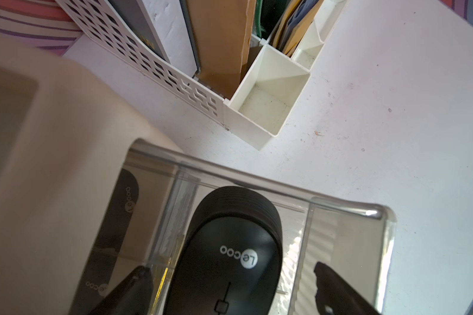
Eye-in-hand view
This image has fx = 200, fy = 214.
(1) Fingertips: closer than 24 mm to the matte black oval mouse at pixel (222, 300)?
Solution: Yes
(2) Homework: in the wrist camera image, how far above or below the gripper axis is the white perforated file rack at pixel (160, 67) in mm?
Solution: In the gripper's own frame, the white perforated file rack at pixel (160, 67)'s up/down displacement from the approach line is 77 mm up.
(3) Side offset from my fingertips to the white perforated file rack at pixel (160, 67) in mm?
Solution: Relative to the jaws, the side-to-side position of the white perforated file rack at pixel (160, 67) is 88 mm to the left.
(4) Teleop check — nudging the hand 500 mm forward, would it still be short of the white perforated file rack at pixel (160, 67)?
Solution: No
